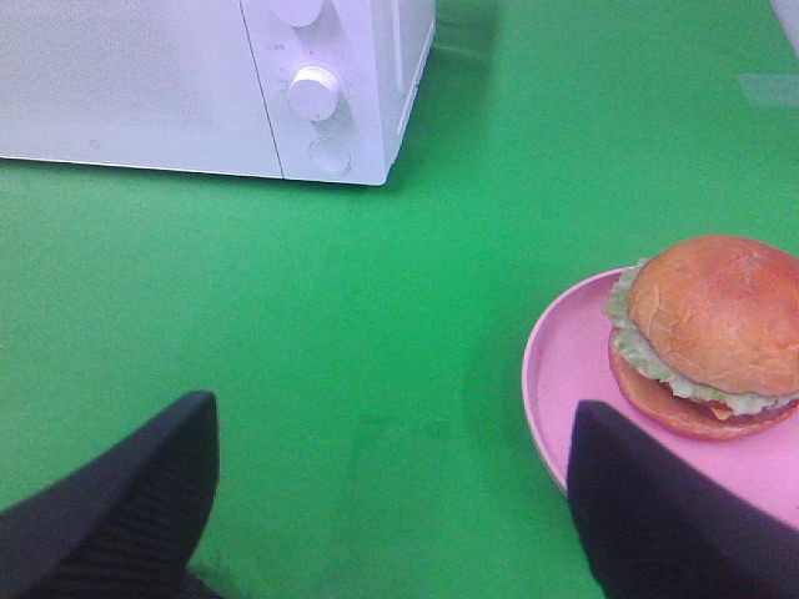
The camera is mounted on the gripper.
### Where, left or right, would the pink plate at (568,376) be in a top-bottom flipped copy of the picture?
right

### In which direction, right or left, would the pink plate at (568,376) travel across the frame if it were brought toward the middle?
left

